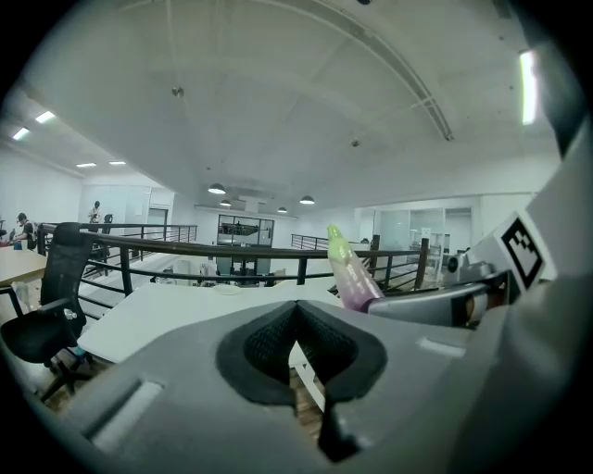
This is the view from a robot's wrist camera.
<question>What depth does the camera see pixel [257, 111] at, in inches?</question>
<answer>93.4 in</answer>
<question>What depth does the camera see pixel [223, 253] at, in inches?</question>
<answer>35.9 in</answer>
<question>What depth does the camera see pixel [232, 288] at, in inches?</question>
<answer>32.3 in</answer>
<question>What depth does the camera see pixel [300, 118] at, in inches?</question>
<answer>103.4 in</answer>
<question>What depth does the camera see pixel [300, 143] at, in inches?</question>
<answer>136.3 in</answer>
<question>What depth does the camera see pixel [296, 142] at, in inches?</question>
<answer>135.3 in</answer>
